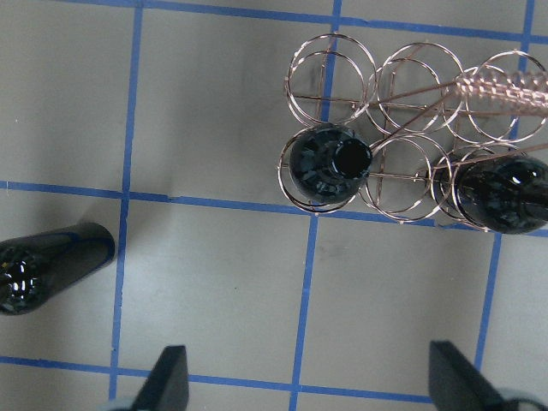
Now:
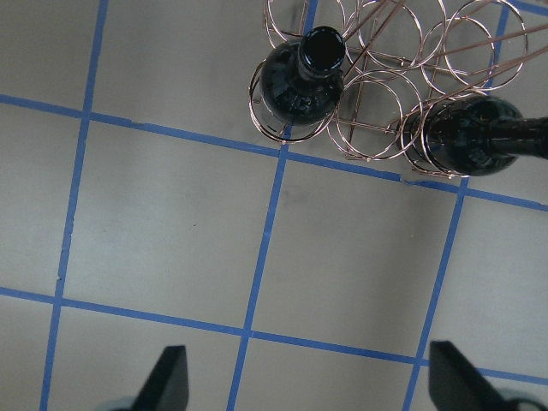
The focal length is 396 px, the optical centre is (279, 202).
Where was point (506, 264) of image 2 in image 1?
out of view
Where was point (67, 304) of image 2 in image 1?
[122, 373]
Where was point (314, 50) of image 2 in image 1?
[343, 161]
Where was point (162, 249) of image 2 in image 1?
[207, 314]
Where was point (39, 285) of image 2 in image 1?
[96, 357]
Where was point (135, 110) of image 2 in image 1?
[170, 186]
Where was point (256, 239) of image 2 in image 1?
[296, 296]
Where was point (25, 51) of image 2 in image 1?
[65, 142]
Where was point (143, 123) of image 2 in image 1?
[179, 197]
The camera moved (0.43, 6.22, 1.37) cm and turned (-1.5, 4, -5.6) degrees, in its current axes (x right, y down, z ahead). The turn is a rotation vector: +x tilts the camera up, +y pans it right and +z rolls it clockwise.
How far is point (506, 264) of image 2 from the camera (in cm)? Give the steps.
Same point in image 1: out of view, so can't triangulate
Depth ≈ 53.0 cm
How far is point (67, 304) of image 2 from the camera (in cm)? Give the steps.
Same point in image 1: (122, 373)
Lens distortion: small
Corrected for the turn = (122, 373) rotated by (1.5, -4, 5.6) degrees = (75, 348)
Parallax in y = 348 − 304 = 44 px
Pixels from centre = 348 − 202 = 146 px
Depth = (focal length × move down − pixels from centre × move ahead) / parallax = (396 × 6.22 − 146 × 1.37) / 44 = (2463.12 − 200.02) / 44 = 2263.1 / 44 = 51.4 cm
